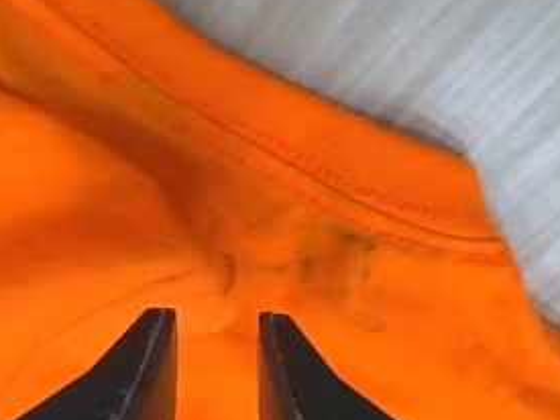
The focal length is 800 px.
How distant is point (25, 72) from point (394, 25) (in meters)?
0.077

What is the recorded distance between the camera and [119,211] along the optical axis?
172mm

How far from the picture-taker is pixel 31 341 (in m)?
0.187

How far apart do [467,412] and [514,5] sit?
97mm

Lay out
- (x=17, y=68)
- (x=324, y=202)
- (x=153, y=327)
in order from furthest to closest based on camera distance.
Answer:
(x=324, y=202)
(x=17, y=68)
(x=153, y=327)

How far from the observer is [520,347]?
0.191m

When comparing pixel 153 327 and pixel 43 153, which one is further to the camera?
pixel 43 153

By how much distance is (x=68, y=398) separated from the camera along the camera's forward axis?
9.7 cm

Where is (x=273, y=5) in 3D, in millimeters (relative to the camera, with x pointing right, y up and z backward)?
(-2, 43, -169)

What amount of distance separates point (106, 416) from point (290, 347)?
0.037 meters

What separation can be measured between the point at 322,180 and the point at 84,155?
2.06 inches

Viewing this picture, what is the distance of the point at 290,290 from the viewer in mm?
195

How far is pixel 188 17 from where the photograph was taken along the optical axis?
171mm

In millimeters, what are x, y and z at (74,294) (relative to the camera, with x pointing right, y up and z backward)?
(-46, -19, -175)

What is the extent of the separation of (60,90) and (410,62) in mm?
75

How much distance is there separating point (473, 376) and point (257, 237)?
0.062 meters

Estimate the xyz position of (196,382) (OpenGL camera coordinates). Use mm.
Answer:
(-22, -45, -209)

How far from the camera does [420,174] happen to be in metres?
0.176

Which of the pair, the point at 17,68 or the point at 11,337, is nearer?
the point at 17,68

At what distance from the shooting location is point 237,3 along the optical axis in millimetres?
169

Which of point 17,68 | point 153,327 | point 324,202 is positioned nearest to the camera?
point 153,327

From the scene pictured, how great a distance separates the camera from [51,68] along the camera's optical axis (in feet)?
0.534

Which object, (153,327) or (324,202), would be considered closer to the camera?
(153,327)
